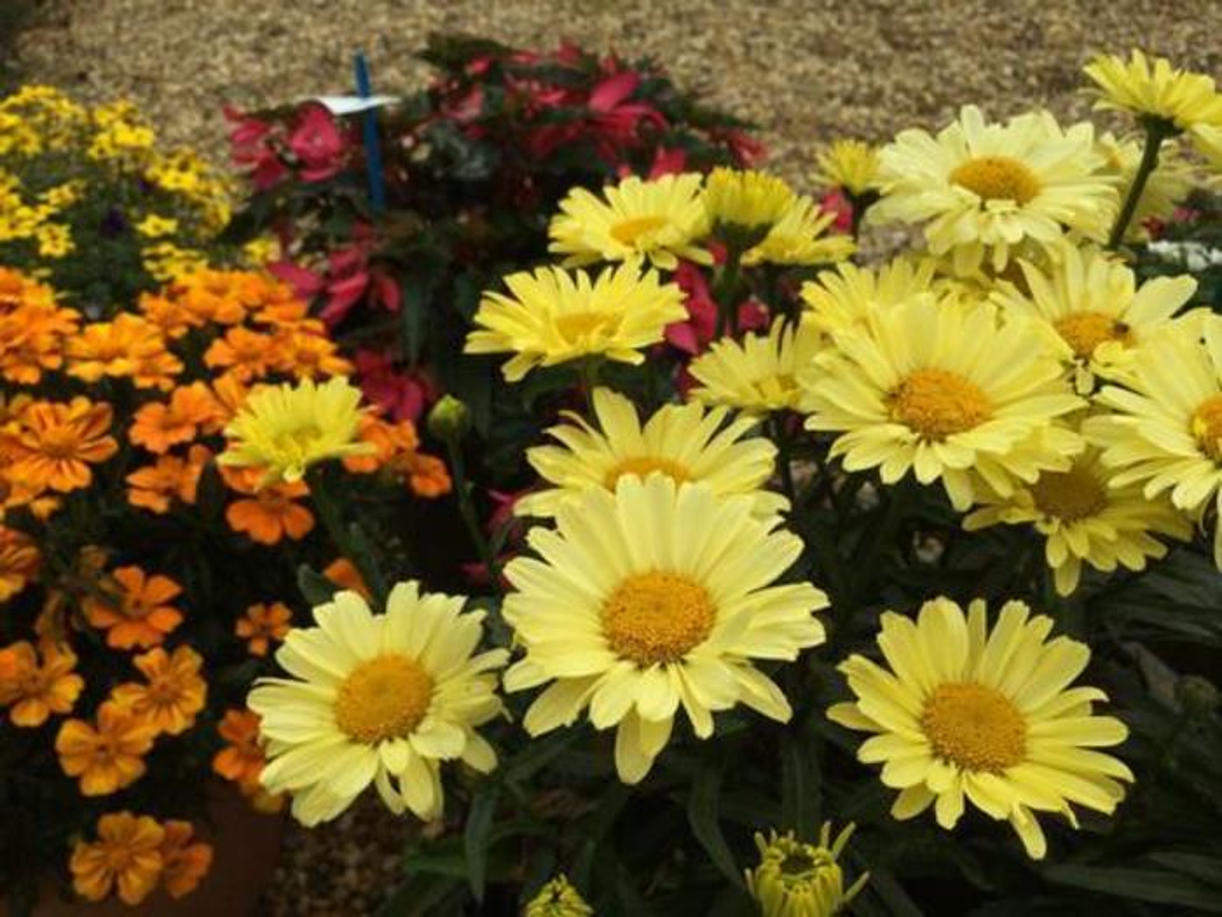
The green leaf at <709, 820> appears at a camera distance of 673 mm.
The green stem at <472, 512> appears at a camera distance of 734 mm.
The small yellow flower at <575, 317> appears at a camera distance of 703 mm.
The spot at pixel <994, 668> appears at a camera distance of 660 mm.
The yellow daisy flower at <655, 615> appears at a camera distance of 622 mm.
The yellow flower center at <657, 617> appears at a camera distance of 621 mm.
